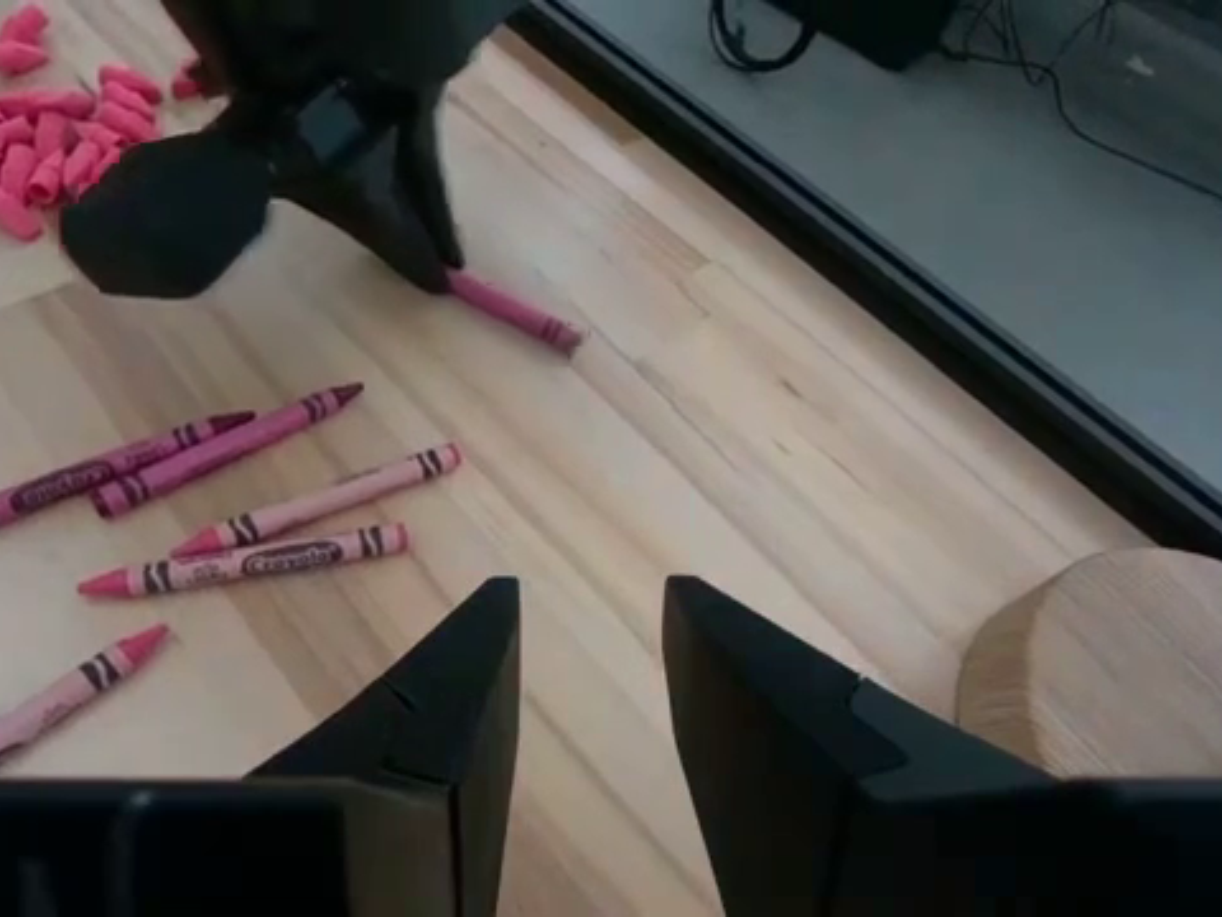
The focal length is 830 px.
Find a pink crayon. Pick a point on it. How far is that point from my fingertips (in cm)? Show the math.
Where the fingertips would meet: pixel (604, 605), depth ≈ 10.9 cm
Pink crayon: pixel (128, 492), depth ≈ 24.2 cm
Ahead = object depth − fingertip depth = 24.2 − 10.9 = 13.3 cm
Right of the fingertips ≈ -12.7 cm
Down from the fingertips ≈ -1.0 cm
Total distance = √(ahead² + right² + down²) = √(13.3² + (-12.7)² + (-1.0)²) = 18.4 cm
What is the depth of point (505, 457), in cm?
27.7
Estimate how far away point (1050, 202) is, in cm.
188.8
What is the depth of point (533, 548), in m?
0.259
